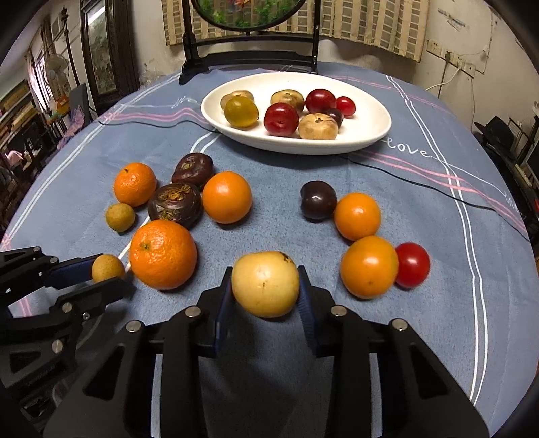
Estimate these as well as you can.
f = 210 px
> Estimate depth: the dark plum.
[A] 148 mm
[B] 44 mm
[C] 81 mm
[A]
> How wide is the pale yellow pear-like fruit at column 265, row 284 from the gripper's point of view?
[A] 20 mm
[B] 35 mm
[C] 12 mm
[B]
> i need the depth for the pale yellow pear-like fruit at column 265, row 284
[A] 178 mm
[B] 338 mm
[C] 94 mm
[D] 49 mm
[C]
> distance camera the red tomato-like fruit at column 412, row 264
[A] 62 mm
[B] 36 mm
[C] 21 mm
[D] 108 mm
[D]
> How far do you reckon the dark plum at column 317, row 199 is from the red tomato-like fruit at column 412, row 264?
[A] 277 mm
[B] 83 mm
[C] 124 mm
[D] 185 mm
[B]
